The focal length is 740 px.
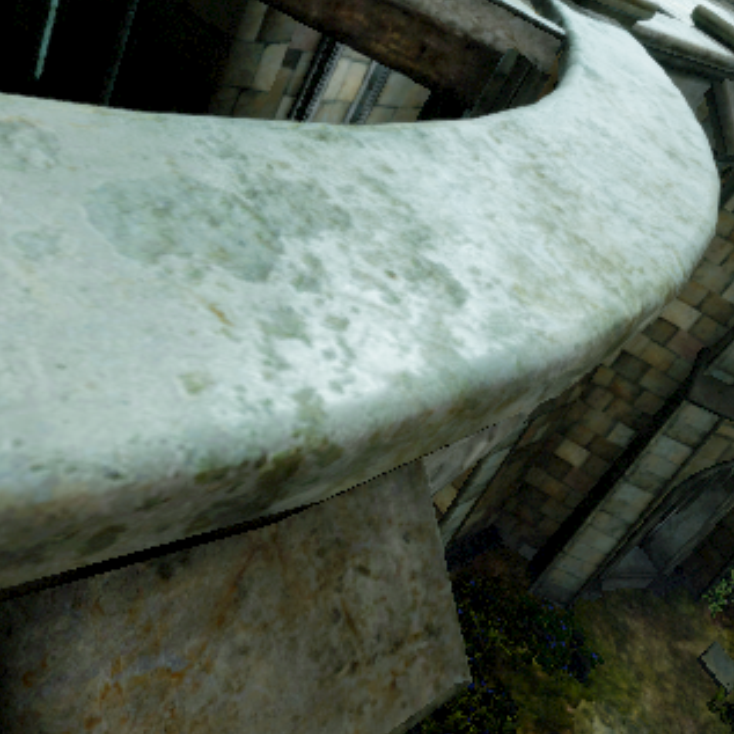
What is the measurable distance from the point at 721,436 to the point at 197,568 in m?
14.2

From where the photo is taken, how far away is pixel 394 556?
1.60m

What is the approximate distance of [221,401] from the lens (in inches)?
39.7

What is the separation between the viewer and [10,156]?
117cm

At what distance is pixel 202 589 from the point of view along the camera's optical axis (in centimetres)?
132

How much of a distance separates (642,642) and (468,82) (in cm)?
1466

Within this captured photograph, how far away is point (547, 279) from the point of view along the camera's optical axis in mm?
1659

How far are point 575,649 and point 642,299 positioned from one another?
47.3 ft

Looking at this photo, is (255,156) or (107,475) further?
(255,156)

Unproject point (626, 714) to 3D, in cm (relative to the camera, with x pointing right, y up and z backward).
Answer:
(479, -618, -1430)

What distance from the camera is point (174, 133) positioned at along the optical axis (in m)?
1.41

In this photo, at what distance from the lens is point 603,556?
14607 millimetres

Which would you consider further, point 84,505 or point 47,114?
point 47,114

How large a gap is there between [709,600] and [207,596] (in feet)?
59.9

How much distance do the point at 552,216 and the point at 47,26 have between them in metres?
9.28

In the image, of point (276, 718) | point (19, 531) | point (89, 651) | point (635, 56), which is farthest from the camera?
point (635, 56)

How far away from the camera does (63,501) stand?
853mm

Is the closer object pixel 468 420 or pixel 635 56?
pixel 468 420

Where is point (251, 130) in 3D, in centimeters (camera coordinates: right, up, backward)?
(-25, 51, -155)

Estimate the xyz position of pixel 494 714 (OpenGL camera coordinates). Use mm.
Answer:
(2153, -5539, -13036)

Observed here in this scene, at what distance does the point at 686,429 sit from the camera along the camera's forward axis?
12885mm

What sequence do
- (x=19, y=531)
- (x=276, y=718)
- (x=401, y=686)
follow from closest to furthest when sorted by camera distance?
1. (x=19, y=531)
2. (x=276, y=718)
3. (x=401, y=686)

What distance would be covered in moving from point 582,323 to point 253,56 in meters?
8.04
